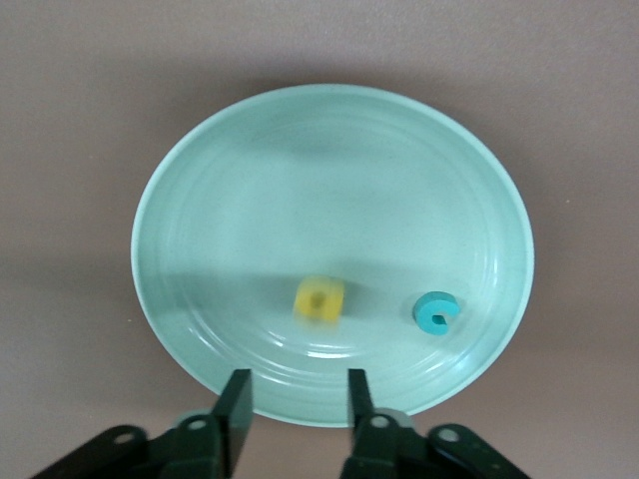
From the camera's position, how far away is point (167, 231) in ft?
0.64

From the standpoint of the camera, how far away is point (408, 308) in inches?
8.77

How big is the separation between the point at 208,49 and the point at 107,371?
219mm

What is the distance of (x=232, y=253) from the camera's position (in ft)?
0.69

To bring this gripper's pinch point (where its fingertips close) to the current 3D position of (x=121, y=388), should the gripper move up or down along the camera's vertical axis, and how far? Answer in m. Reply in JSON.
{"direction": "down", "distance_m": 0.039}

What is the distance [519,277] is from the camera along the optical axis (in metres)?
0.19

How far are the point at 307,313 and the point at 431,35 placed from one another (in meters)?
0.15

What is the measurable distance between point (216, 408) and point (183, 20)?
156mm

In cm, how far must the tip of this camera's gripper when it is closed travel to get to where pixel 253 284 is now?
7.4

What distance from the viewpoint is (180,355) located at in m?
0.22

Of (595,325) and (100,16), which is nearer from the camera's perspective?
(100,16)

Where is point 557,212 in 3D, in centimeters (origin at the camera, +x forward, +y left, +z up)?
(19.7, -12.0, 1.6)

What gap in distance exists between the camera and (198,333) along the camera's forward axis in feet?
0.74

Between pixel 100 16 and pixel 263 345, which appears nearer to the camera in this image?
pixel 100 16

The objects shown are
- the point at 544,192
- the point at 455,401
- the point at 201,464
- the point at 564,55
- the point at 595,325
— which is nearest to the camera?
the point at 201,464

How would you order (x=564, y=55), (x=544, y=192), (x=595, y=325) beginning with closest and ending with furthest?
1. (x=564, y=55)
2. (x=544, y=192)
3. (x=595, y=325)

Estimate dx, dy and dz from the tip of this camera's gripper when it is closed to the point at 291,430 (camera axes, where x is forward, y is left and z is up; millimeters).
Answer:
(118, 13, -75)

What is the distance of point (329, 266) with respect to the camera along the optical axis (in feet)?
0.70

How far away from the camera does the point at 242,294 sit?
223 mm

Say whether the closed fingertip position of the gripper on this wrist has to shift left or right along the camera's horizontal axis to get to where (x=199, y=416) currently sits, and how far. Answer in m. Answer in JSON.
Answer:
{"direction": "left", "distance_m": 0.028}

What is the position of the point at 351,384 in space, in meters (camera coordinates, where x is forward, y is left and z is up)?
(0.144, -0.011, -0.053)

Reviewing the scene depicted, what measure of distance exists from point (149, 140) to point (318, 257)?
0.10 meters

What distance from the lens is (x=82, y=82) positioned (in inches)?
6.96

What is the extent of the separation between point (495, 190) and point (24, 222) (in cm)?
24.5

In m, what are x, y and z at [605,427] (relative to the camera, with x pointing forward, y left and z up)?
(0.267, -0.197, -0.128)

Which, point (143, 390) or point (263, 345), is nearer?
point (263, 345)

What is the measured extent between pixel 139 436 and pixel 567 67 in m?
0.21
